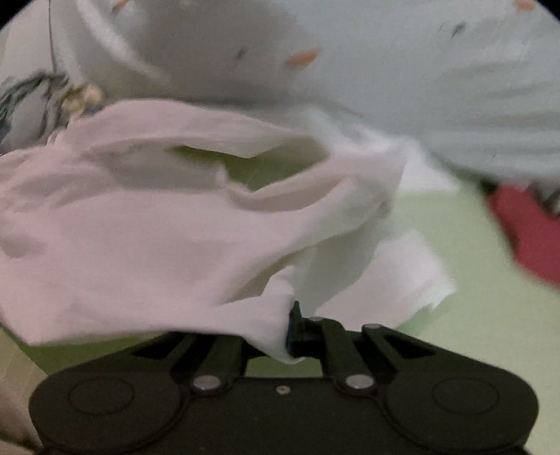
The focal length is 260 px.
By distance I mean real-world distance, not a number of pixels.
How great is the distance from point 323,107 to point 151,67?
41.8cm

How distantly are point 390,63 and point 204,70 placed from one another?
0.358 meters

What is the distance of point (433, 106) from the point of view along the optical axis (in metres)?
0.370

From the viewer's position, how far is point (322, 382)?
0.187ft

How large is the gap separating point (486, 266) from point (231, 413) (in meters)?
0.410

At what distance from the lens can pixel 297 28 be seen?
0.322 metres

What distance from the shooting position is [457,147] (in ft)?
1.375

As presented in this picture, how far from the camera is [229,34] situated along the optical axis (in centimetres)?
35.2

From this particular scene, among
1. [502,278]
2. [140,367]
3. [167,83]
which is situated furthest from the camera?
[167,83]

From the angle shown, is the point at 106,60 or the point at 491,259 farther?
the point at 106,60

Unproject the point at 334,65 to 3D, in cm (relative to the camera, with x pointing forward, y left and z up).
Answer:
(36.5, -8.2, 31.2)

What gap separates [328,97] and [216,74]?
22.8 centimetres

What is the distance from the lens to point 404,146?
0.446 meters

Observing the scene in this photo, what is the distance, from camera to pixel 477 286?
0.914 feet

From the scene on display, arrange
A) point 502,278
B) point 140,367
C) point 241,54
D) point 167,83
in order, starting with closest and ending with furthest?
point 140,367 → point 502,278 → point 241,54 → point 167,83

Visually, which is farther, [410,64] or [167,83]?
[167,83]

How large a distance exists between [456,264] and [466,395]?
1.040 feet

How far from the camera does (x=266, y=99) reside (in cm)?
44.8

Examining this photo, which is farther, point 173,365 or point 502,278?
point 502,278

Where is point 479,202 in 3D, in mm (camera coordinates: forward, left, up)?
(447, -418, 96)

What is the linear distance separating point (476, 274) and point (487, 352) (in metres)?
0.121

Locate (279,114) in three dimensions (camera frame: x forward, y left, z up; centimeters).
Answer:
(46.3, 1.5, 25.8)

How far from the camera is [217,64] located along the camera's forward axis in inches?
16.04
